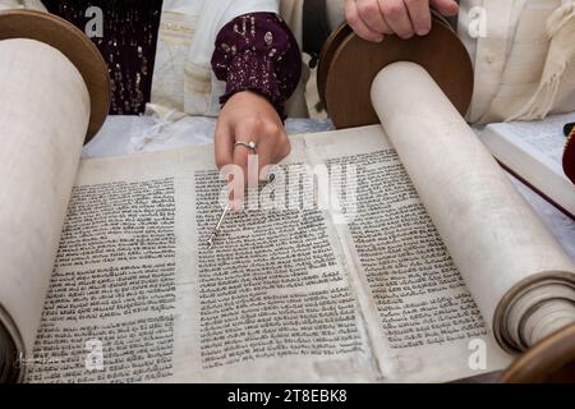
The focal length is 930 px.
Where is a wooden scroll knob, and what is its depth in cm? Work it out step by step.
Location: (373, 56)
Edge pixels: (317, 81), (469, 58)
Span in pixels = √((469 − 317)² + (81 − 58)²) = 154 px
Actual span ≈ 20.0 cm
Distance from the camera = focal length × actual span ÷ span in pixels = 930 × 20.0 ÷ 154 = 120.8 cm
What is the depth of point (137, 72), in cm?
139.7
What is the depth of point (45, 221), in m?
0.977
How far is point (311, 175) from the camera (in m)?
1.152
